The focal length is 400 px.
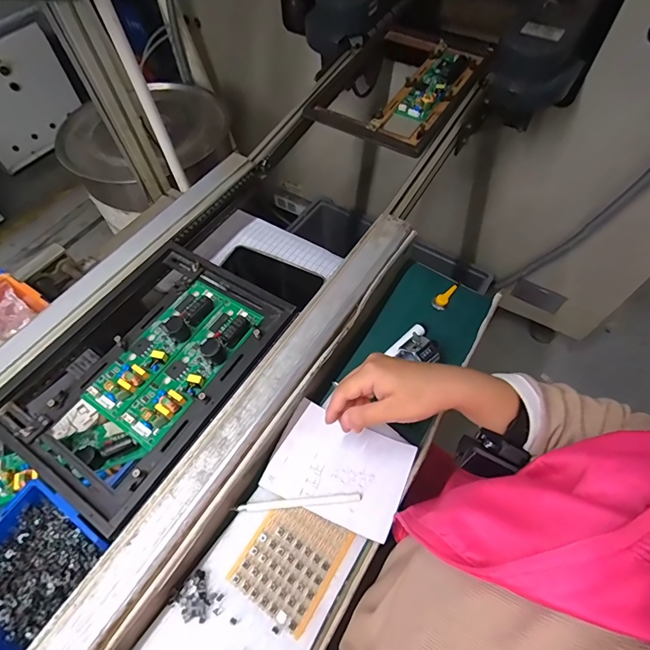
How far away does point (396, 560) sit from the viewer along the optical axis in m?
0.39

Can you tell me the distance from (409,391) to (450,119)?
0.56 m

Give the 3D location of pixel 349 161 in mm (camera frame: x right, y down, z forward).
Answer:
(79, -520, 1266)

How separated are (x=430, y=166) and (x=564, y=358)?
1.10 metres

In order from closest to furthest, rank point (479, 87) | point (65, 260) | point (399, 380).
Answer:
point (399, 380) < point (65, 260) < point (479, 87)

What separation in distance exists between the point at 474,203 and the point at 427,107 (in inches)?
21.11

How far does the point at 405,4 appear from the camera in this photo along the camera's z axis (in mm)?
1001

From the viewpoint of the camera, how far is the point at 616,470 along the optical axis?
24.5 centimetres

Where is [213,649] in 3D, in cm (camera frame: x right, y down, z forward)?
(-10.0, 29.3, 35.9)

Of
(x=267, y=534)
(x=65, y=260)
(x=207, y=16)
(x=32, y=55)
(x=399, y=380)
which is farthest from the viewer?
(x=32, y=55)

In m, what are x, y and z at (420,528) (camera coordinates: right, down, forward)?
(0.076, 0.161, 0.316)

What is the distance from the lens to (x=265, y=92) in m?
1.30

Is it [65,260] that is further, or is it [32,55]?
[32,55]

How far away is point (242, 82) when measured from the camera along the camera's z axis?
131.1cm

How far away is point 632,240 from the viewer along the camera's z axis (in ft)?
3.13

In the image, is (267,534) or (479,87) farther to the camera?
(479,87)

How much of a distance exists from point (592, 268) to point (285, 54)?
1.03 meters

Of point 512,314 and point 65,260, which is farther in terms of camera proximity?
point 512,314

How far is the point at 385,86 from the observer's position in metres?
1.01

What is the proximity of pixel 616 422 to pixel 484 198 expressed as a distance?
35.96 inches

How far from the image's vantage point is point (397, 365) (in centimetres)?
36.3

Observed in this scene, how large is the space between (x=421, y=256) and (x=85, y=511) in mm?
1117

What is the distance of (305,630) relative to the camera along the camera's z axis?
365 mm
